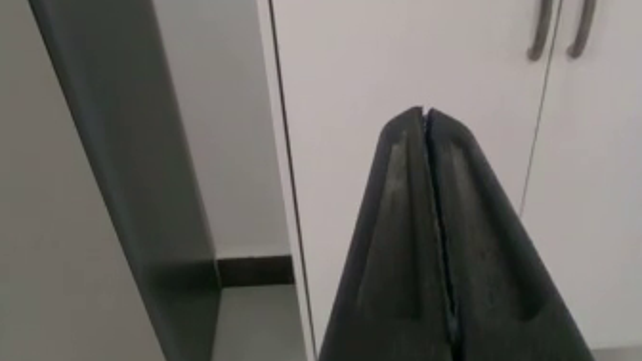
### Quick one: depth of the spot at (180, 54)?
902 millimeters

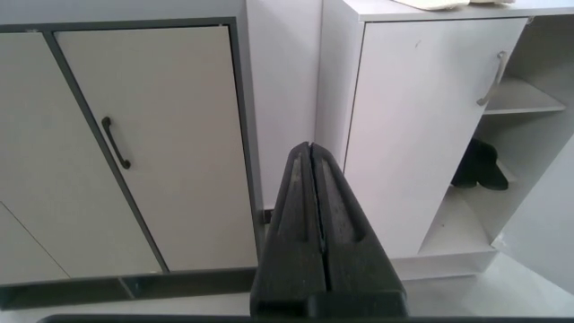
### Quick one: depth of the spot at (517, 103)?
642 millimeters

